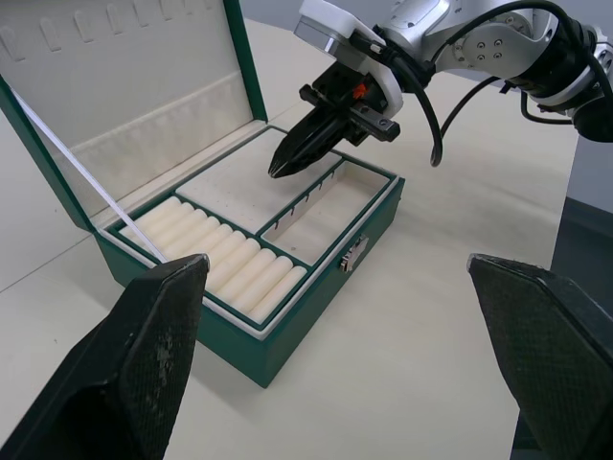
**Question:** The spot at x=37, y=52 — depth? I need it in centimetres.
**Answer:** 25

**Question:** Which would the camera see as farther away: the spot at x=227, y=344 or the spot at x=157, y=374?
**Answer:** spot at x=227, y=344

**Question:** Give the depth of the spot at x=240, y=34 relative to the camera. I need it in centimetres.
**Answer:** 38

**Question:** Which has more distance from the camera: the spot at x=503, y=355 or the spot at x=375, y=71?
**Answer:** spot at x=375, y=71

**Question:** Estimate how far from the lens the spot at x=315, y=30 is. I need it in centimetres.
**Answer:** 26

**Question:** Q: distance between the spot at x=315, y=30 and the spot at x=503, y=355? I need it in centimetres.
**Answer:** 24

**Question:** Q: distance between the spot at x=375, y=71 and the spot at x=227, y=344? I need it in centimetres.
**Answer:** 23

